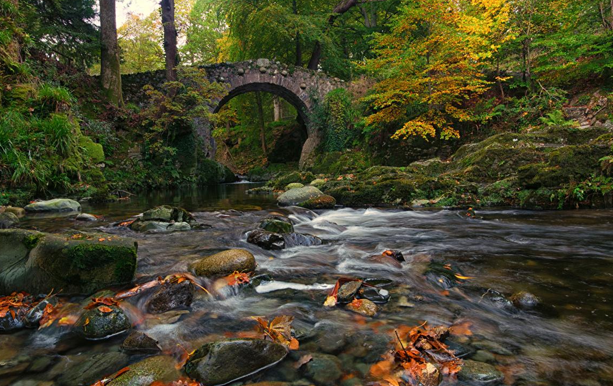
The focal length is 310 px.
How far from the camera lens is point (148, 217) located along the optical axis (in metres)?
5.45

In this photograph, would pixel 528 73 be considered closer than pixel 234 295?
No

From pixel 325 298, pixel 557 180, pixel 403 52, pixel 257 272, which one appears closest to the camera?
pixel 325 298

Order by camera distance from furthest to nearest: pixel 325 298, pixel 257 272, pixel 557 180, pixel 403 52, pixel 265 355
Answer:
pixel 403 52 → pixel 557 180 → pixel 257 272 → pixel 325 298 → pixel 265 355

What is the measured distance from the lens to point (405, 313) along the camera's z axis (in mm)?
2340

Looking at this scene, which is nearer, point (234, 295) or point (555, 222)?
point (234, 295)

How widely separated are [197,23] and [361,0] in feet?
54.9

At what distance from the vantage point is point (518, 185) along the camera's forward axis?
22.9 ft

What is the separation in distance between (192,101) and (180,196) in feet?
20.7

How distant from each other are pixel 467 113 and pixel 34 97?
13.7 m

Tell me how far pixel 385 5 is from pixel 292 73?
908 cm

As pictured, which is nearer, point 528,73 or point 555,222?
point 555,222

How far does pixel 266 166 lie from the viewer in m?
23.7

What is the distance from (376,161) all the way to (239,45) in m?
14.1

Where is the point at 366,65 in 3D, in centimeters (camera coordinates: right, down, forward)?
(223, -474, 1162)

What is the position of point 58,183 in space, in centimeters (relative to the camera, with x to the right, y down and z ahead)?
(-669, -25, 797)

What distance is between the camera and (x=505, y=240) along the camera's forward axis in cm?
442

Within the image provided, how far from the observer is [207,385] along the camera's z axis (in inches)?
59.9

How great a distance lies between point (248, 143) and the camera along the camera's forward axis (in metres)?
27.1

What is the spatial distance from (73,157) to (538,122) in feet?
47.2

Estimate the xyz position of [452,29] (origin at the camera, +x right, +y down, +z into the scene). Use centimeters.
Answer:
(469, -526, 1020)

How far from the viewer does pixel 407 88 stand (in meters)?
10.8

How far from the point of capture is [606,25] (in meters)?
11.1
